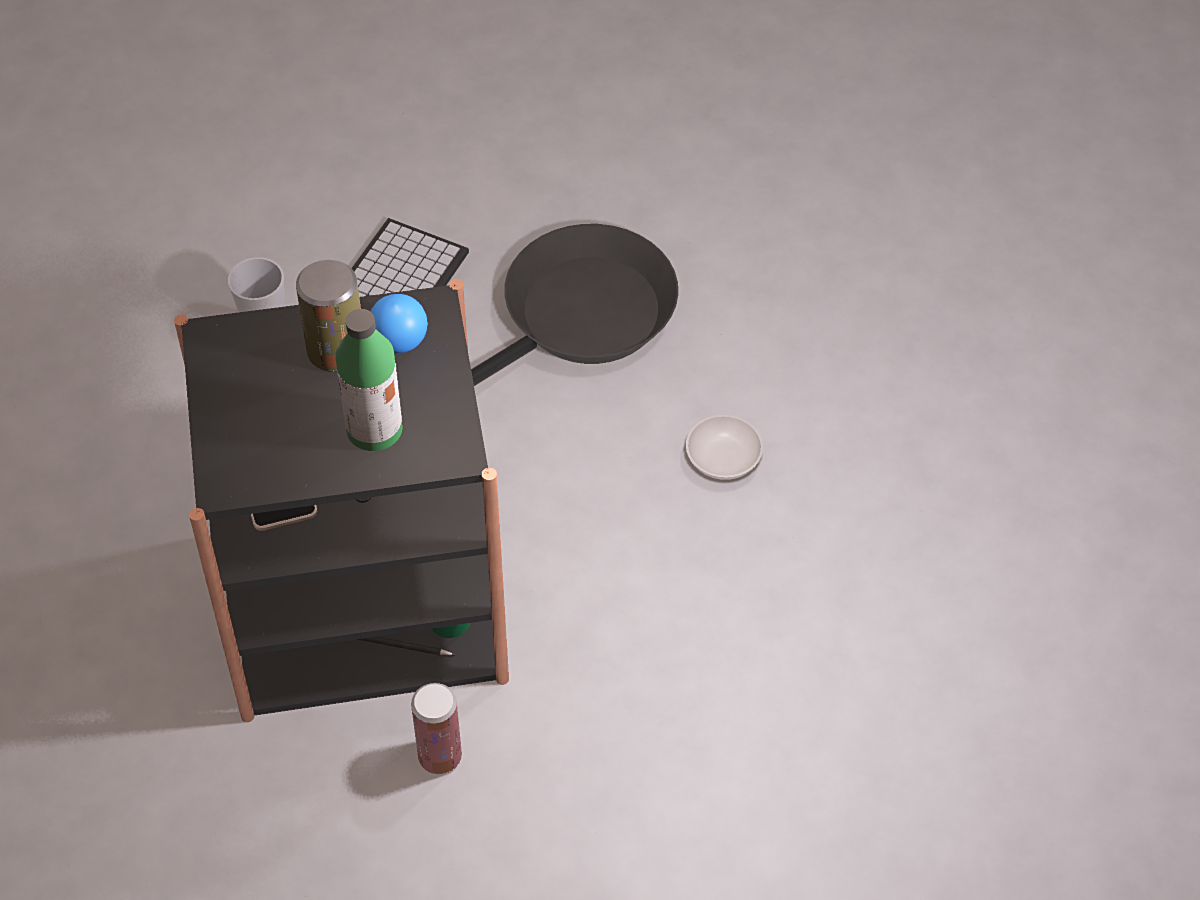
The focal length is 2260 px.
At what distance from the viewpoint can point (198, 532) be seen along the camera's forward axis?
241.8 cm

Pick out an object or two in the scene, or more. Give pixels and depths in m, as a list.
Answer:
- can (436, 728): 2.618 m
- ball (400, 321): 2.483 m

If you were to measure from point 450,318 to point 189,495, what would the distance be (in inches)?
22.64

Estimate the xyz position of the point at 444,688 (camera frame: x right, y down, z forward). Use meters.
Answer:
(-0.181, 0.278, 2.629)

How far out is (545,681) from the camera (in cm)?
278.9

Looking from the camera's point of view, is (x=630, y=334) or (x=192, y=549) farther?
(x=630, y=334)

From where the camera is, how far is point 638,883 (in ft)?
8.63

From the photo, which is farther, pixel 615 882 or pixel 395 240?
pixel 395 240

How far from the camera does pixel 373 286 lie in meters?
3.14

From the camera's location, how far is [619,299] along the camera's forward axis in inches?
123.78

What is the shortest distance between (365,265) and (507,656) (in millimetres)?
695

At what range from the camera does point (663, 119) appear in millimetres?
3354

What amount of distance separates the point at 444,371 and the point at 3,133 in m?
1.15

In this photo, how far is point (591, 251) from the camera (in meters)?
3.19

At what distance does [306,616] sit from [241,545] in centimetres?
15.4

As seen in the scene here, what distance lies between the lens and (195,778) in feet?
8.89

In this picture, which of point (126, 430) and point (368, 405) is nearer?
point (368, 405)

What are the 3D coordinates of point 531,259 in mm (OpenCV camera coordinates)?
(-96, -266, 3154)
